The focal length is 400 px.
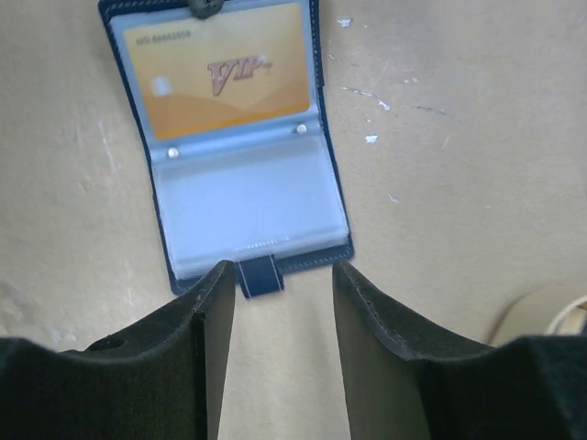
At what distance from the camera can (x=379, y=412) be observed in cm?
7.6

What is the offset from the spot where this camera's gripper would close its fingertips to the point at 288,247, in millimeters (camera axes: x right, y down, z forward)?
(1, -3, 74)

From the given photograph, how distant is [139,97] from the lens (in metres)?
0.196

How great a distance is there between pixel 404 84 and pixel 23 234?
23.3 centimetres

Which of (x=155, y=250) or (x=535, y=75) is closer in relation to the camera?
(x=155, y=250)

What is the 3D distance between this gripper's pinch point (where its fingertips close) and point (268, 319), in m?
0.084

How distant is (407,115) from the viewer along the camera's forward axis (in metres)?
0.236

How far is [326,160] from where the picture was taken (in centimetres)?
22.9

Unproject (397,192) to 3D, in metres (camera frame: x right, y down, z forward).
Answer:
(0.061, -0.016, 0.234)

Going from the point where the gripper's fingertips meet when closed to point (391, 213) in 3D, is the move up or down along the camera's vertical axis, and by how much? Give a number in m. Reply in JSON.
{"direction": "up", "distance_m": 0.022}

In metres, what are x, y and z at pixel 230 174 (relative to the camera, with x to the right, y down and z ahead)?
(-0.035, -0.025, 0.223)

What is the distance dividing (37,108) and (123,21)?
3.32 inches

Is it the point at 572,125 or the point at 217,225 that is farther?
the point at 572,125

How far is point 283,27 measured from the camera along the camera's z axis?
19.9 centimetres

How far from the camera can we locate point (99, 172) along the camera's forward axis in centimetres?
22.0

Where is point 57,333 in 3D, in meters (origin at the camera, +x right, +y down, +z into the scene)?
(-0.130, 0.062, 0.213)

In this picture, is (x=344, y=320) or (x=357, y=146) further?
(x=357, y=146)

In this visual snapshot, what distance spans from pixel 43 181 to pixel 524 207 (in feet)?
0.913

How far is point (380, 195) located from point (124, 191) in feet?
0.476

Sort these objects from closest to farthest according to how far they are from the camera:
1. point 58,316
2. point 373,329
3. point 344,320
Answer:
1. point 373,329
2. point 344,320
3. point 58,316

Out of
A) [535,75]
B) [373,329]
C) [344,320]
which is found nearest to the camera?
[373,329]

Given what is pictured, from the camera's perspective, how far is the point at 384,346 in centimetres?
7.2

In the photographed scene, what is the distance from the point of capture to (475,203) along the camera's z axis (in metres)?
0.238

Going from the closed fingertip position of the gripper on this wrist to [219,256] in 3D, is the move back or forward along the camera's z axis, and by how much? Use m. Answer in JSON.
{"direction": "forward", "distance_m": 0.069}

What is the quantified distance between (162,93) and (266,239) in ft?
0.304

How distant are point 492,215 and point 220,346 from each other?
0.623 ft

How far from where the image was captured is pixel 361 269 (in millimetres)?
230
